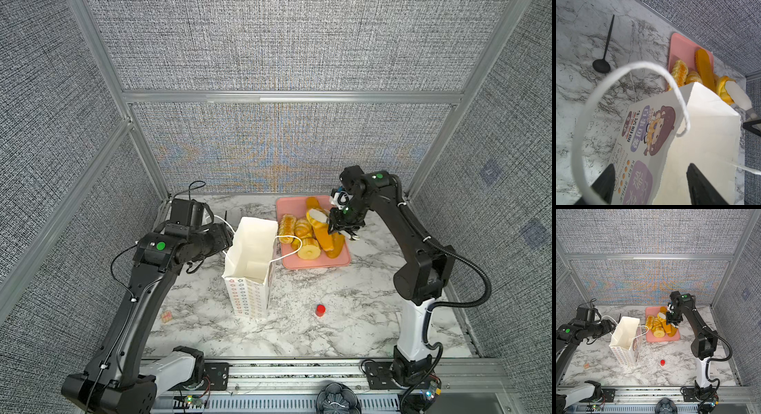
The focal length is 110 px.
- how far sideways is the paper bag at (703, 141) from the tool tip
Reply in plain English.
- I'd say 0.100 metres right.
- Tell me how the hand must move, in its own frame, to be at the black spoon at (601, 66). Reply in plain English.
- The fingertips need to go 0.138 metres left, 0.033 metres up and 0.291 metres forward.
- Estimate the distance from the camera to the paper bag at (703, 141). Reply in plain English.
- Depth: 0.209 metres.
